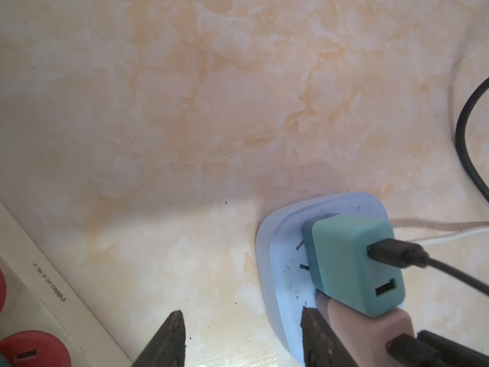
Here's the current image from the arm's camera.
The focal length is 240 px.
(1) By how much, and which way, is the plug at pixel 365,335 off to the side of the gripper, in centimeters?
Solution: 6.1 centimeters to the right
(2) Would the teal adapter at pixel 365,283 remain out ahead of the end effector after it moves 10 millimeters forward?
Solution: Yes
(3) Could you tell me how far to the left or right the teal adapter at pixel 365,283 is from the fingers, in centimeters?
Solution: 6.0 centimeters to the right
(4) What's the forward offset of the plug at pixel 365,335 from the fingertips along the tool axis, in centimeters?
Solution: 1.4 centimeters
